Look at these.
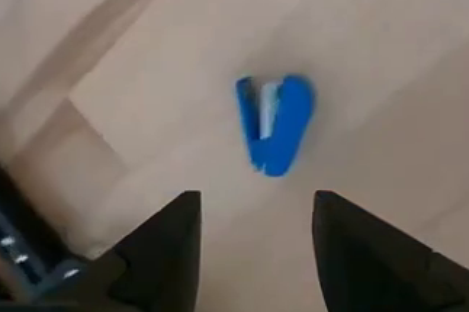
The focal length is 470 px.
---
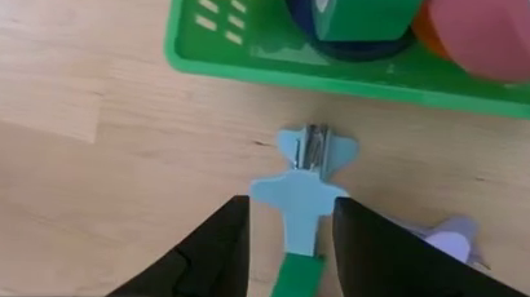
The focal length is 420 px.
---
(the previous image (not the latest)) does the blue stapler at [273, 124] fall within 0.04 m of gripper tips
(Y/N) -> N
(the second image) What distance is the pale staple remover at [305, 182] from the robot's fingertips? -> 0.042 m
